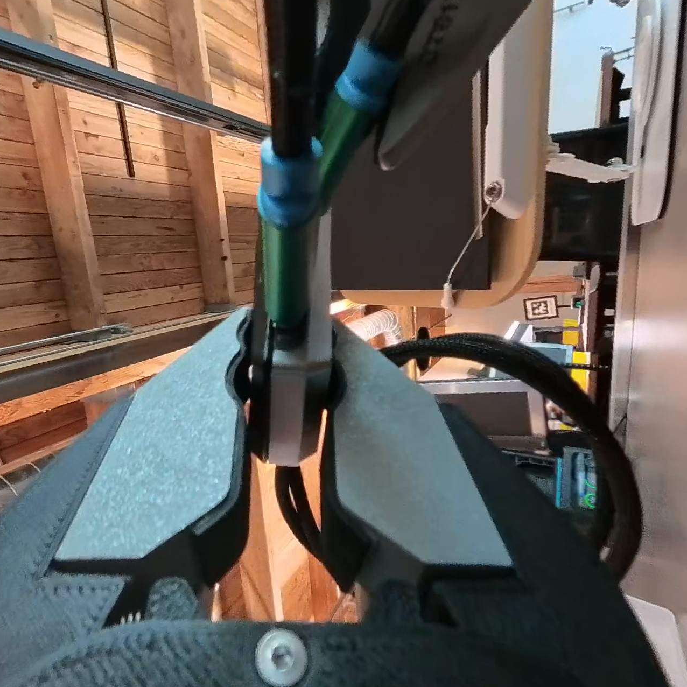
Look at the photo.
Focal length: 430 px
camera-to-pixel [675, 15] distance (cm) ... 29.4
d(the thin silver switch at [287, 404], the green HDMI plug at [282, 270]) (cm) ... 3.1
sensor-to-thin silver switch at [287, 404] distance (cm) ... 9.6
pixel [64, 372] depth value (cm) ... 168.2
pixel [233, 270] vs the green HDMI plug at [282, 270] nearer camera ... green HDMI plug at [282, 270]
